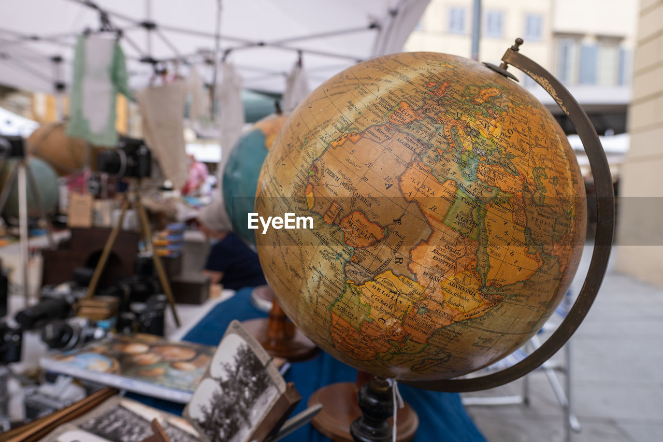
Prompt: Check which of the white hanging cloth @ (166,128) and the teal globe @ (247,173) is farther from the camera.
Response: The white hanging cloth.

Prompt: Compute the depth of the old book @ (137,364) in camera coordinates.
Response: 34.4 inches.

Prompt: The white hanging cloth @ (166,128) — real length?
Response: 16.8 inches.

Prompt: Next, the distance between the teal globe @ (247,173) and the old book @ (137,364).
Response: 16.8 inches.

